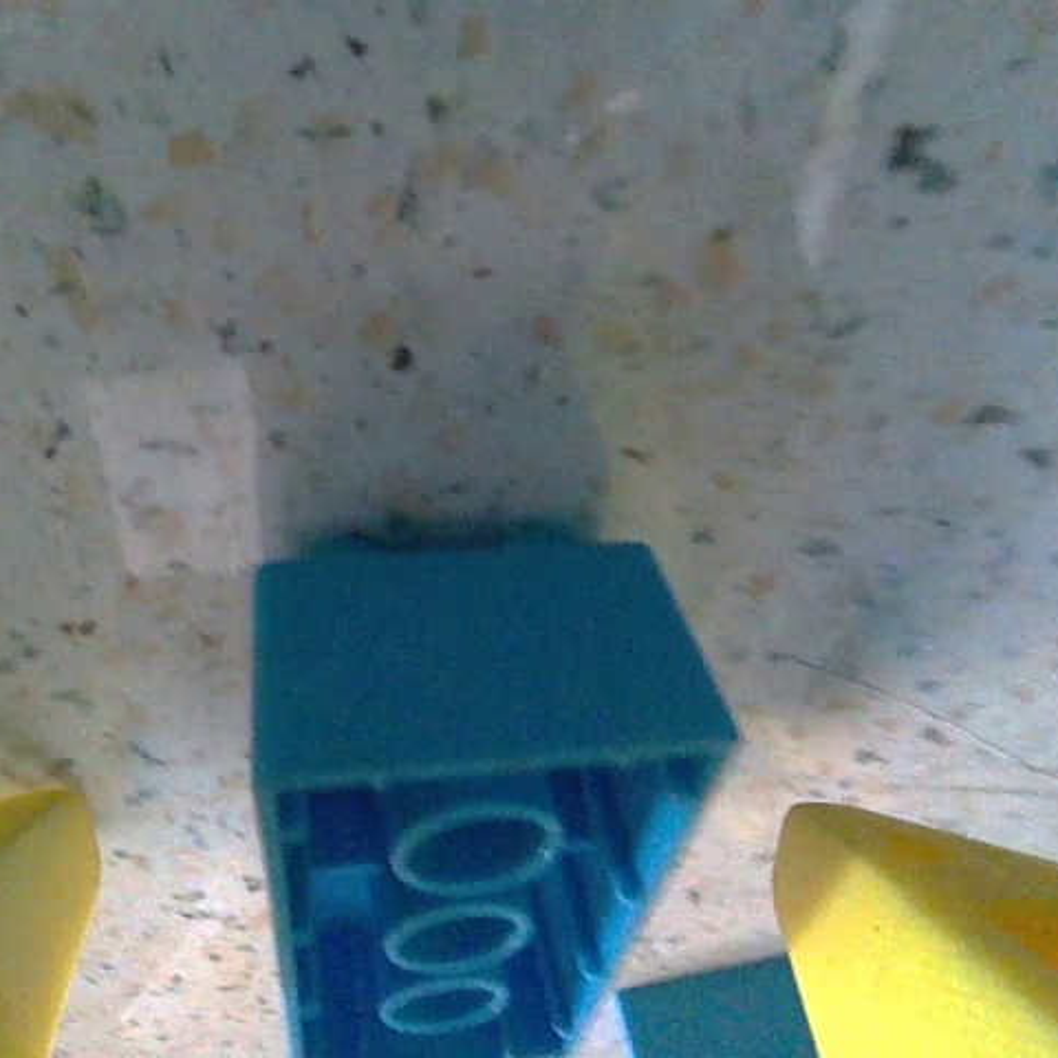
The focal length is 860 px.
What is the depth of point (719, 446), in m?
0.07
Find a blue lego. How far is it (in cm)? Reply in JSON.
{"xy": [497, 737], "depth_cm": 5.5}
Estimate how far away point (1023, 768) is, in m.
0.12
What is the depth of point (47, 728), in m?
0.08
